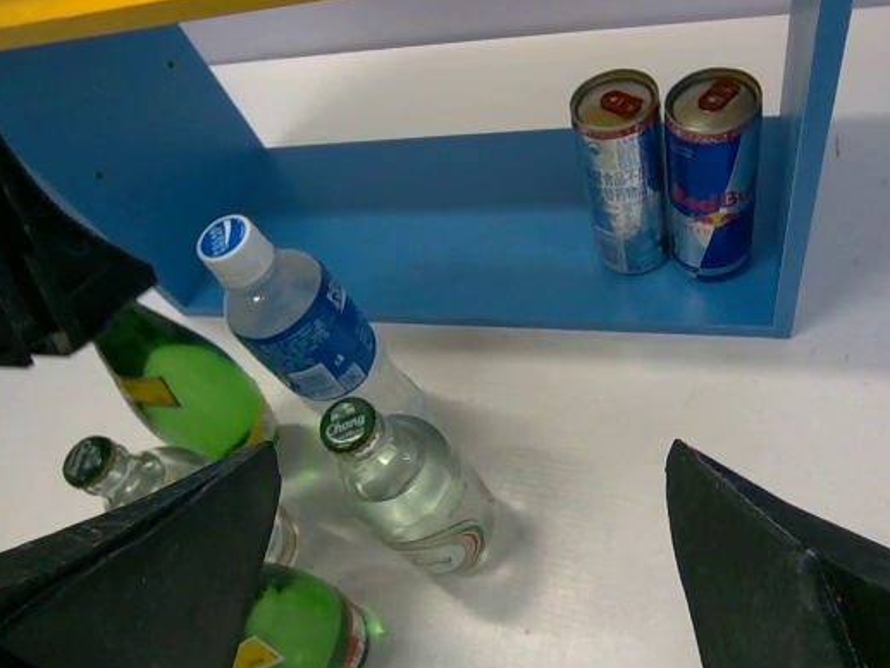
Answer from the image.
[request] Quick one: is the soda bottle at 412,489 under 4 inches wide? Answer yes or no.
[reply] Yes.
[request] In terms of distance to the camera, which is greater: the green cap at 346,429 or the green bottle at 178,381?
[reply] The green bottle.
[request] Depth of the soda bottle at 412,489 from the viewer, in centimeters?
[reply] It's 32.4 centimeters away.
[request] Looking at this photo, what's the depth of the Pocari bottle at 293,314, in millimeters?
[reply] 346 millimeters or so.
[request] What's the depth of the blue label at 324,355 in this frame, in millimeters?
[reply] I'd say 369 millimeters.
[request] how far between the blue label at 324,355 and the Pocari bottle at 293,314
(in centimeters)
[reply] It's about 3.2 centimeters.
